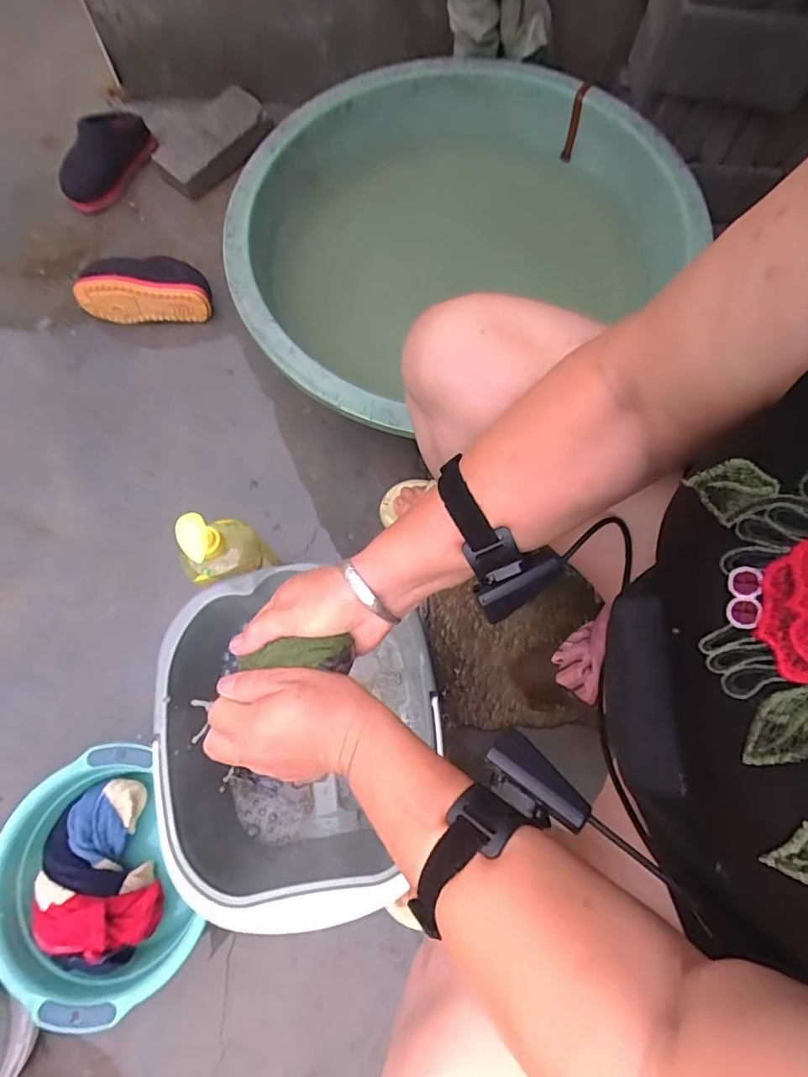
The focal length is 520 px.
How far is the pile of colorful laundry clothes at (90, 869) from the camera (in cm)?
63.3
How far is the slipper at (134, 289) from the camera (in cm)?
88.4
